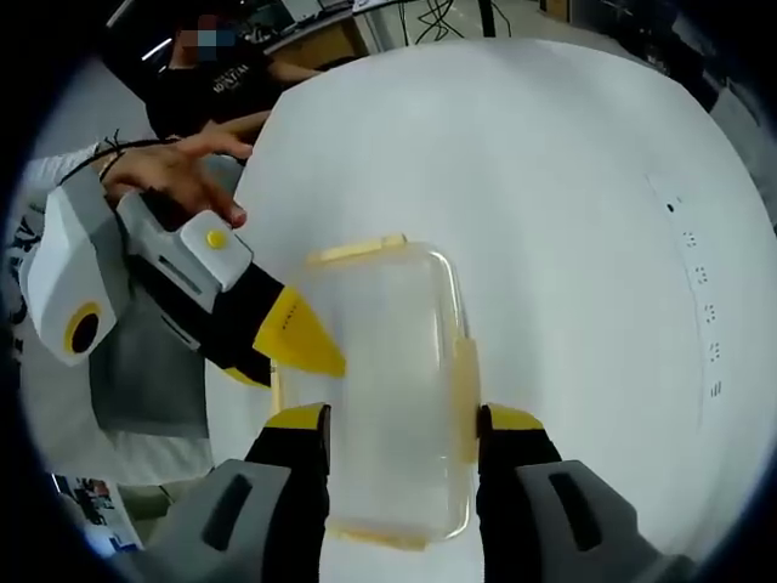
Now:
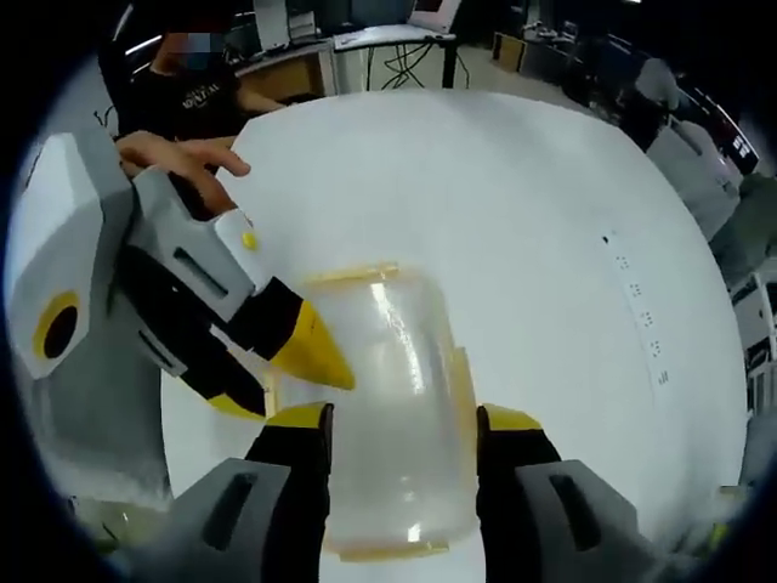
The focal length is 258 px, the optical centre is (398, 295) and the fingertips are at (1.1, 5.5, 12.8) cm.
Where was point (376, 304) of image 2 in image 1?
[381, 283]
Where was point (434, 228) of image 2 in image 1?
[459, 194]
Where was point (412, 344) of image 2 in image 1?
[418, 327]
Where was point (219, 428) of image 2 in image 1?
[251, 396]
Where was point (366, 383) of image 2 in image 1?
[369, 367]
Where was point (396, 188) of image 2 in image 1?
[424, 151]
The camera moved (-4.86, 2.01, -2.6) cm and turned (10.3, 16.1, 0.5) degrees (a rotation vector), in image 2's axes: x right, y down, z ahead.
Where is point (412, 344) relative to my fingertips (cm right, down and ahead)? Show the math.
In image 1: (418, 327)
Lens distortion: small
Corrected for the turn = (418, 327) rotated by (-10.3, -16.1, -0.5) degrees = (344, 377)
Disparity in x = 344 − 412 = -68 px
Pixels from centre = 344 − 398 = -54 px
Depth = (focal length × move right − pixels from centre × move ahead) / disparity = (258 × (-4.86) − (-54) × (-2.6)) / (-68) = (-1253.88 − 140.4) / (-68) = -1394.28 / (-68) = 20.5 cm
Right of the camera = (x − centre x) × depth / focal length = (412 − 398) × 20.5 / 258 = 1.1 cm
Down from the camera = (y − centre y) × depth / focal length = (344 − 295) × 20.5 / 258 = 3.9 cm
Offset = (right, down, depth) − fingertips = (1.1, 3.9, 20.5) − (1.1, 5.5, 12.8) = (0.0, -1.6, 7.7) cm
If I closed now, would that point be between the fingertips? no
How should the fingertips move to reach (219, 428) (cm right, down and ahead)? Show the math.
In image 1: (251, 396)
Lens distortion: large, but it has little effect on this depth
Corrected for the turn = (251, 396) rotated by (-10.3, -16.1, -0.5) degrees = (107, 494)
Disparity in x = 107 − 219 = -112 px
Pixels from centre = 107 − 398 = -291 px
Depth = (focal length × move right − pixels from centre × move ahead) / disparity = (258 × (-4.86) − (-291) × (-2.6)) / (-112) = (-1253.88 − 756.6) / (-112) = -2010.48 / (-112) = 18.0 cm
Right of the camera ≈ -17.4 cm
Down from the camera ≈ 12.9 cm
Offset = (right, down, depth) − fingertips = (-17.4, 12.9, 18.0) − (1.1, 5.5, 12.8) = (-18.5, 7.4, 5.2) cm
If I closed now, would that point be between the fingertips? no
